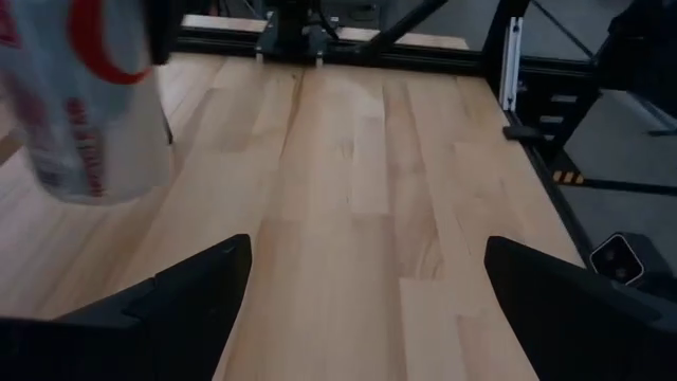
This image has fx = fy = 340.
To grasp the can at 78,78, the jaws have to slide left.
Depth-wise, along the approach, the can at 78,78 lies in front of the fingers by 6.1 cm.
